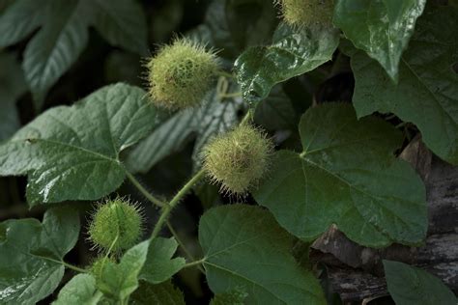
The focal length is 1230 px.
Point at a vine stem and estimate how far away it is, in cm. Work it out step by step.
Pixel: (175, 203)
Edges: (151, 238), (202, 169)
Size in the image = √((202 − 151)² + (238 − 169)²) = 86 px
True size ≈ 4.0 cm
Depth = focal length × true size / size in the image = 1230 × 4.0 / 86 = 57.2 cm
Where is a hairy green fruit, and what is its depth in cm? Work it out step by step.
Pixel: (181, 74)
Edges: (155, 102), (205, 49)
Size in the image = √((205 − 155)² + (102 − 49)²) = 73 px
True size ≈ 3.4 cm
Depth = focal length × true size / size in the image = 1230 × 3.4 / 73 = 57.3 cm
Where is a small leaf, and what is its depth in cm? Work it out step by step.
Pixel: (346, 182)
Edges: (276, 155), (425, 211)
Size in the image = √((425 − 276)² + (211 − 155)²) = 159 px
True size ≈ 7.0 cm
Depth = focal length × true size / size in the image = 1230 × 7.0 / 159 = 54.2 cm
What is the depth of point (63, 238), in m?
0.571
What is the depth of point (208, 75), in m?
0.576
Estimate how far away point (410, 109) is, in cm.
53.1
